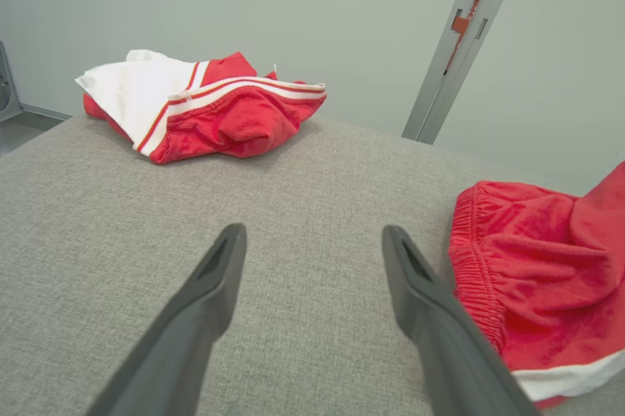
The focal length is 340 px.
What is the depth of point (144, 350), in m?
0.065
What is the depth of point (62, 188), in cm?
24.7
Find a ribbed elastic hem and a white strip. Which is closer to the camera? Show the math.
Ribbed elastic hem: at (475, 274), depth ≈ 18.2 cm
White strip: at (178, 109), depth ≈ 27.6 cm
Compare the depths: 18.2 < 27.6
Closer: ribbed elastic hem
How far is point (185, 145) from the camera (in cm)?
28.4
